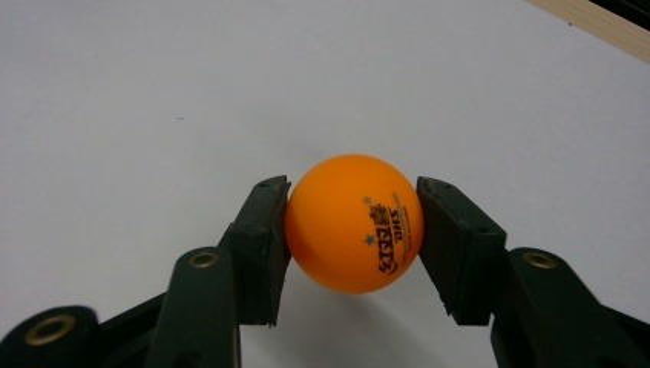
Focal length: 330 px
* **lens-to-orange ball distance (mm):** 73
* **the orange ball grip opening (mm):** 34
